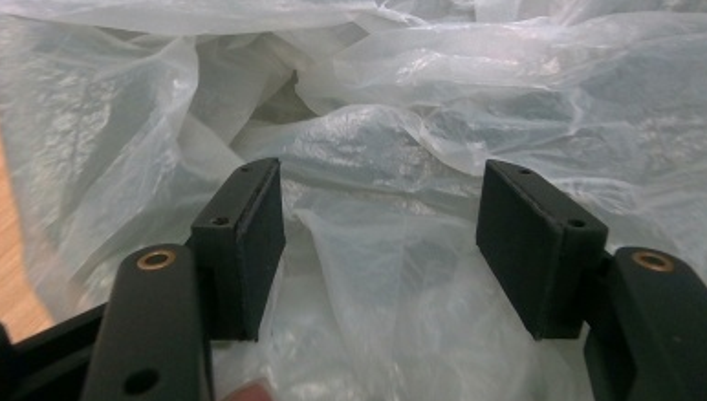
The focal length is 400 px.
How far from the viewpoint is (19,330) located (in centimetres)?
24.9

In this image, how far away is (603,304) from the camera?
0.074 m

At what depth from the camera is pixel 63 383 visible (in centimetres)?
6.5

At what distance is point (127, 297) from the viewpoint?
6.5 centimetres

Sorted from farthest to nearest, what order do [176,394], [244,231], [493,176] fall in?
1. [493,176]
2. [244,231]
3. [176,394]

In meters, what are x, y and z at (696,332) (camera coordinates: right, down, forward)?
(0.049, 0.019, 0.056)

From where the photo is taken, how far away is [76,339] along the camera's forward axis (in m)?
0.071

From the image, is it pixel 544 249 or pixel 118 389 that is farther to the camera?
pixel 544 249

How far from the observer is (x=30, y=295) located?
0.254 meters

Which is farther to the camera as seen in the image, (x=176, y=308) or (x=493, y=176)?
(x=493, y=176)

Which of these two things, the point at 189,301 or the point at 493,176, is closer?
the point at 189,301

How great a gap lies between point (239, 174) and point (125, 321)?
0.158 ft

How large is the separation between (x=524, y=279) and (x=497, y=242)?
1.7cm

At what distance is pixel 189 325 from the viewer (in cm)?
5.9

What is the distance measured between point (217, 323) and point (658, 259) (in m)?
0.087

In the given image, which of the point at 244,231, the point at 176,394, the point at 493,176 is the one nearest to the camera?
the point at 176,394

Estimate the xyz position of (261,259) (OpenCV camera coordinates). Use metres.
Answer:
(-0.021, 0.013, 0.091)

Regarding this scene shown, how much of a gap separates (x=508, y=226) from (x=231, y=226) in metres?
0.065

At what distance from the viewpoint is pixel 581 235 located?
0.249ft

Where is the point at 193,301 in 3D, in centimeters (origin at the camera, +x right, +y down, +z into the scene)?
(-2.6, 1.6, 6.4)

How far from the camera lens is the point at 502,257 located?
0.101m

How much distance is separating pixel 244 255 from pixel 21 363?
0.039 metres

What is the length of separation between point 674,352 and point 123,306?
81 millimetres
